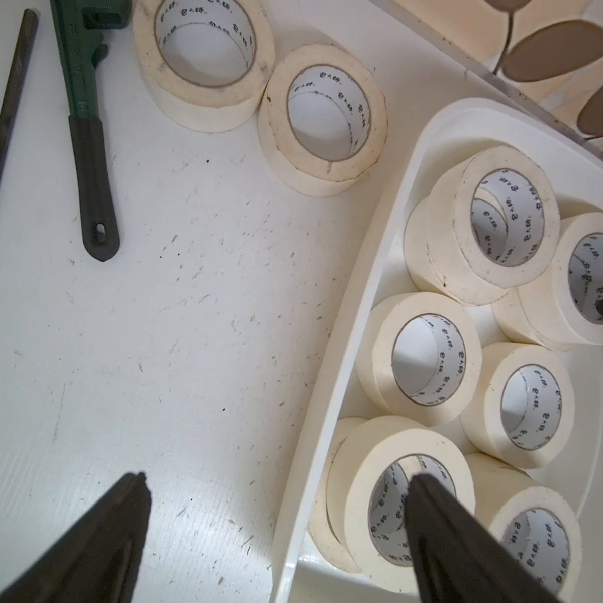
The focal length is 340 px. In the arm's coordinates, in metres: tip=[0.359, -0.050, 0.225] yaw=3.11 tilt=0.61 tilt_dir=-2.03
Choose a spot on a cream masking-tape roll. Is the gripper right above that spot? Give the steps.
Cream masking-tape roll: at (322, 120)
Where the gripper would land: (211, 379)
Gap right in the picture ≈ 0.103 m
Gap up in the picture ≈ 0.233 m
Picture right, in the arm's axes = (cos(yaw), sin(yaw)) = (cos(3.11), sin(3.11)) = (-1.000, 0.032)
Picture up, in the arm's axes = (-sin(yaw), cos(yaw)) = (-0.032, -1.000)
Move = gap right × picture right + gap up × picture up = 0.103 × (-1.000, 0.032) + 0.233 × (-0.032, -1.000) = (-0.110, -0.230) m
Target = tip + move = (0.359, -0.050) + (-0.110, -0.230) = (0.249, -0.280) m
Distance to move = √((-0.110)² + (-0.230)²) = 0.255 m
Lined up (within 0.02 m)? 0.255 ≥ 0.02, so no
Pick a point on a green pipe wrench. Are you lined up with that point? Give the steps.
Green pipe wrench: at (94, 19)
Where the gripper would land: (211, 379)
Gap right in the picture ≈ -0.100 m
Gap up in the picture ≈ 0.277 m
Picture right, in the arm's axes = (cos(yaw), sin(yaw)) = (cos(3.11), sin(3.11)) = (-1.000, 0.032)
Picture up, in the arm's axes = (-sin(yaw), cos(yaw)) = (-0.032, -1.000)
Move = gap right × picture right + gap up × picture up = -0.100 × (-1.000, 0.032) + 0.277 × (-0.032, -1.000) = (0.091, -0.280) m
Target = tip + move = (0.359, -0.050) + (0.091, -0.280) = (0.450, -0.330) m
Distance to move = √(0.091² + (-0.280)²) = 0.294 m
Lined up (within 0.02 m)? 0.294 ≥ 0.02, so no
